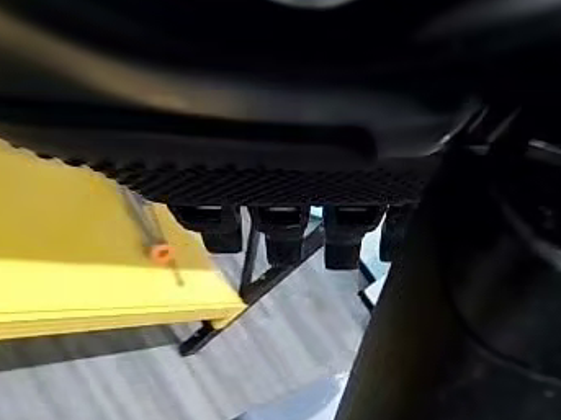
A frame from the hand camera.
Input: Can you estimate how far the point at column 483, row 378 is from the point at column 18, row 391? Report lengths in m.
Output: approximately 0.785 meters
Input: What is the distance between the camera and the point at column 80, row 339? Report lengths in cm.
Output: approximately 83.6 centimeters
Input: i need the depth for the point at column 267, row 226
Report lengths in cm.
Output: approximately 13.9 centimeters
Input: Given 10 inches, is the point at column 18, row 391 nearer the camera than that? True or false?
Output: false
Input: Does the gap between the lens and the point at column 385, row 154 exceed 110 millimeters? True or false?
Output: false
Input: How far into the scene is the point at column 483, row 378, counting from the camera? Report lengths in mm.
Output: approximately 60 millimeters
